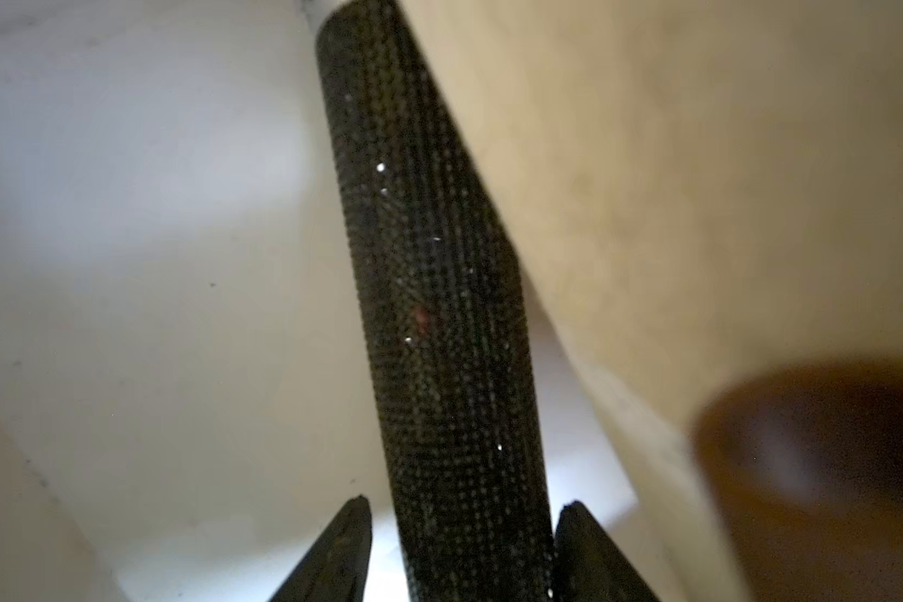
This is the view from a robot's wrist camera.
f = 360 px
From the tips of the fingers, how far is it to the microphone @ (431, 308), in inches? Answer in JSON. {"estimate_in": 2.3}
